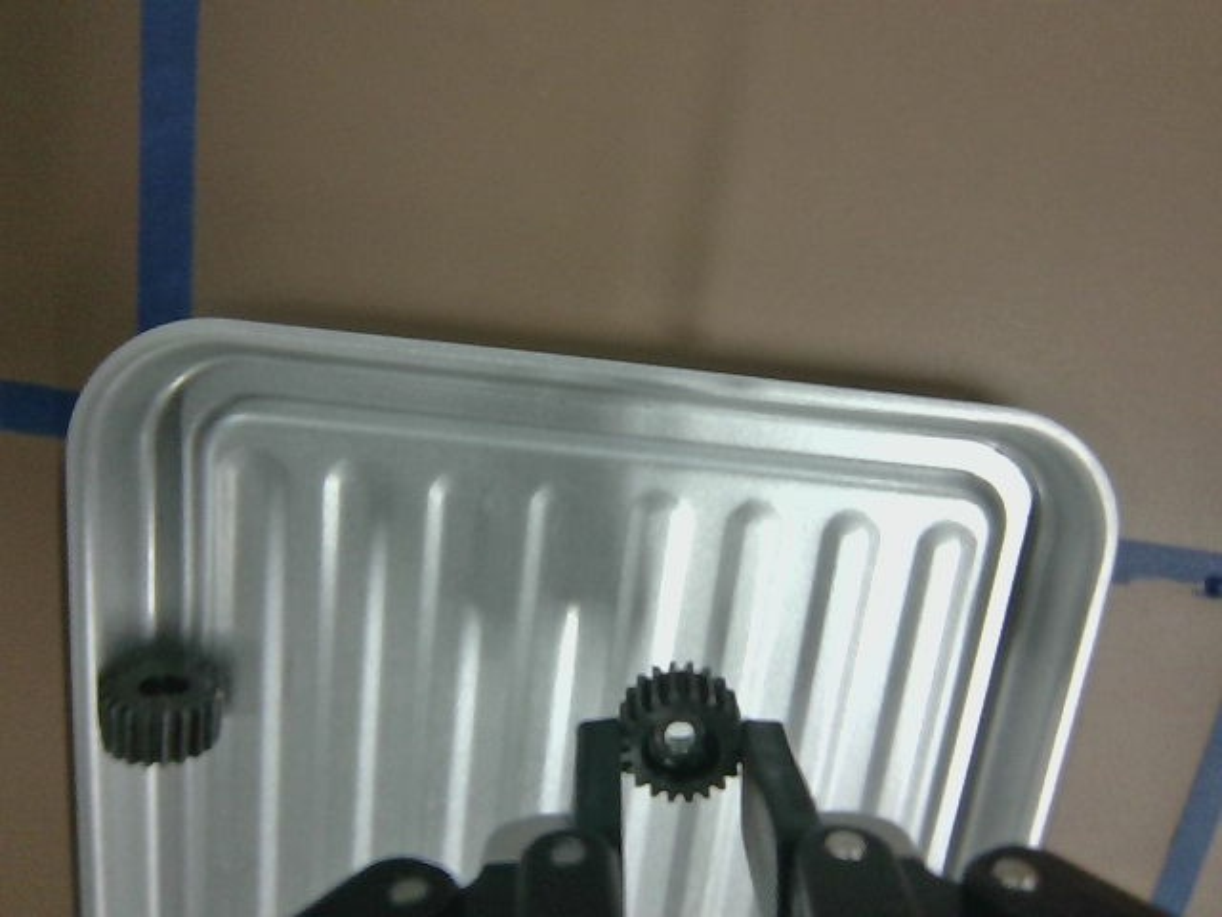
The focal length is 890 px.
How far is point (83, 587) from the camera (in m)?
0.17
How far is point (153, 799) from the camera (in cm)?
18.7
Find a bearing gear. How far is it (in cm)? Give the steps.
Position in the image: (680, 721)
Endpoints: (679, 669), (679, 795)
Size in pixels = 795 - 669 = 126 px
Physical size ≈ 2.0 cm
Distance = focal length · physical size / size in pixels = 890 · 2.0 / 126 = 14.1 cm
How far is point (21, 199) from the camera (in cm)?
16.2
